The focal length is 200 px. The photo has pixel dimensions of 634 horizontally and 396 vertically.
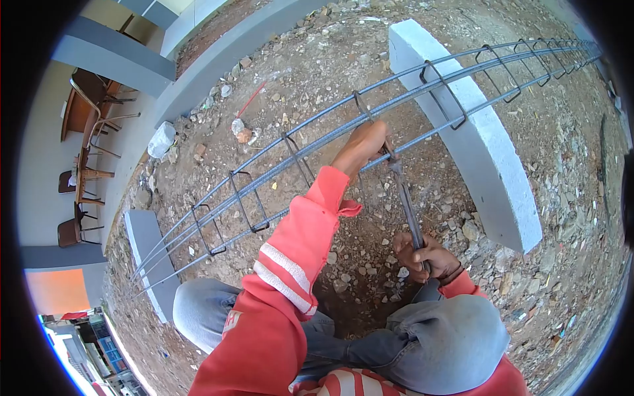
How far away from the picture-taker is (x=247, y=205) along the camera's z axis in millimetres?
683

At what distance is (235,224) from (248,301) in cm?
54.8

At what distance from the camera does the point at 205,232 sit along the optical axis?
2.407ft

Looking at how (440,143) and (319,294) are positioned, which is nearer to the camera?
(440,143)

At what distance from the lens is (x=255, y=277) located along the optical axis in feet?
0.794

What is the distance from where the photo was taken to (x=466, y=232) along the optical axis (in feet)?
1.536

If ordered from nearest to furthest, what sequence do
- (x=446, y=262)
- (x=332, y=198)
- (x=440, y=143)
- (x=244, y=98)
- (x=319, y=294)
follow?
(x=332, y=198) < (x=446, y=262) < (x=440, y=143) < (x=319, y=294) < (x=244, y=98)

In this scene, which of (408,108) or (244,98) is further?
(244,98)

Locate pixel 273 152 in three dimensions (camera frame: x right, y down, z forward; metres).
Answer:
(-0.185, -0.162, 0.659)

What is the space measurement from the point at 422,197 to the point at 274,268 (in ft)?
1.438

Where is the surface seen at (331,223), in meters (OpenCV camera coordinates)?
(0.005, 0.034, 0.295)

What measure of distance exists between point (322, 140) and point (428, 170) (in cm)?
32.9

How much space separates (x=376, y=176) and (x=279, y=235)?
1.214 feet

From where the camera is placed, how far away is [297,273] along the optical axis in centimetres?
25.2

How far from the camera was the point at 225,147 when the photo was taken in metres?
0.717

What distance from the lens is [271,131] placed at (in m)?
0.656

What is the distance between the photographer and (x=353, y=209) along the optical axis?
332 millimetres

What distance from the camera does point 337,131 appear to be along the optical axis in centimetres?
35.2

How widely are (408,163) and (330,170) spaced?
322 mm

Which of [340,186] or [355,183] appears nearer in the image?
[340,186]

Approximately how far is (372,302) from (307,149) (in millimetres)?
476

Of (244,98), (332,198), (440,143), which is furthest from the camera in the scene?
(244,98)

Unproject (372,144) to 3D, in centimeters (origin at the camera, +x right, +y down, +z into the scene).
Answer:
(6.9, -8.7, 30.6)
